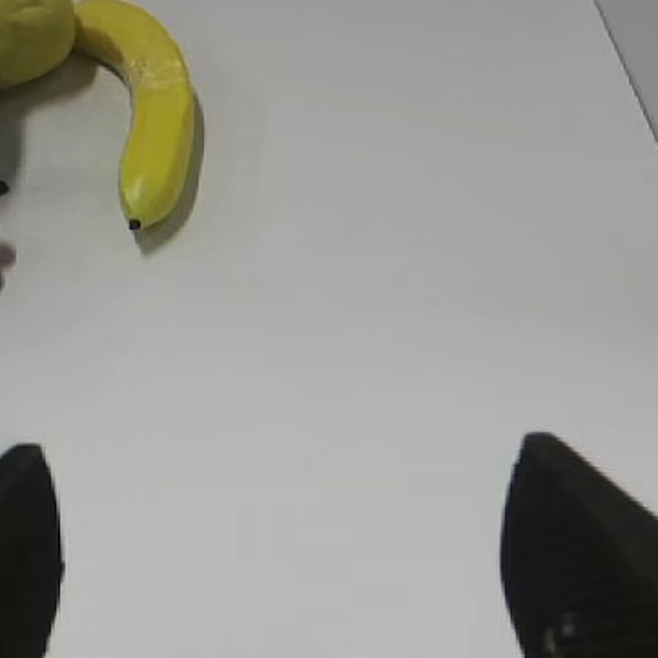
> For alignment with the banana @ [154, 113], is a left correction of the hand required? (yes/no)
yes
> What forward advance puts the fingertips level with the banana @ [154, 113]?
around 37 centimeters
